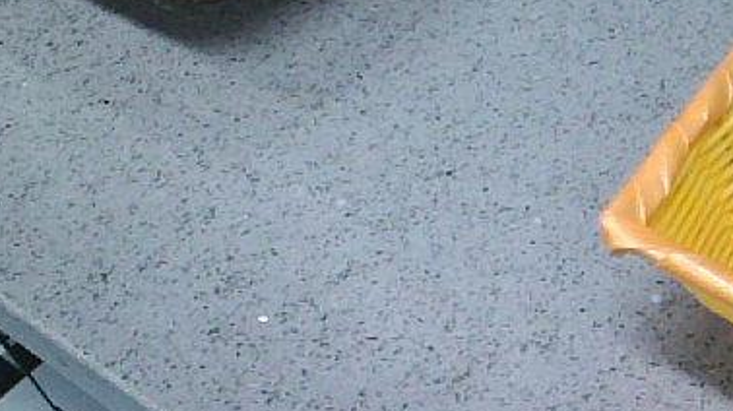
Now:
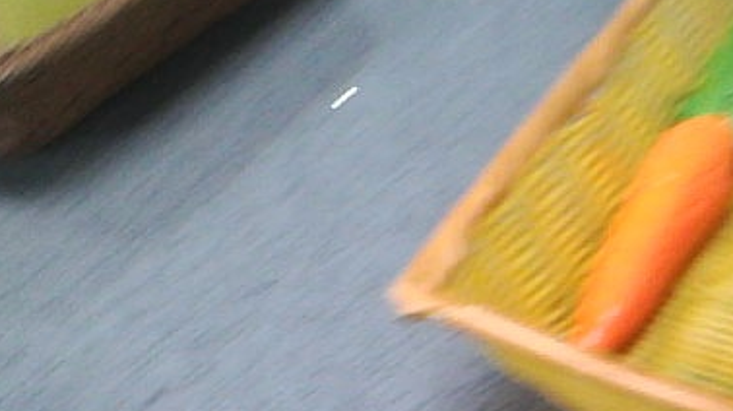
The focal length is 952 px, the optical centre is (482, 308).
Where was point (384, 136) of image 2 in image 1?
[578, 16]
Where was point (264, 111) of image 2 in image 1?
out of view
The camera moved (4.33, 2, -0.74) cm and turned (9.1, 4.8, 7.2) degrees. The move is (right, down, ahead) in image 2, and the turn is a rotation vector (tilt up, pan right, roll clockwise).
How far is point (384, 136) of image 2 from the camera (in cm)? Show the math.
Same point in image 1: (578, 16)
Lens distortion: small
With the camera's turn undone = (578, 16) rotated by (-9.1, -4.8, -7.2) degrees = (469, 171)
Shift in x = 469 − 384 = 85 px
Pixels from centre = 469 − 482 = -13 px
Depth = (focal length × move right − pixels from centre × move ahead) / shift = (952 × 4.33 − (-13) × (-0.74)) / 85 = (4122.16 − 9.62) / 85 = 4112.54 / 85 = 48.4 cm
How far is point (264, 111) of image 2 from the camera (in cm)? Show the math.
Same point in image 1: out of view, so can't triangulate
Depth by eye ≈ 50.7 cm
